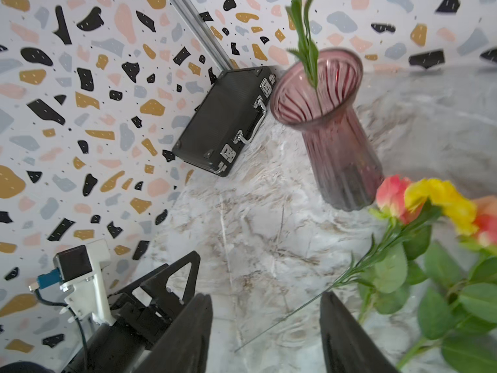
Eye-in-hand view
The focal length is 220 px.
**Question:** Is 31 centimeters more than the distance from the fingertips to the purple vase?
**Answer:** Yes

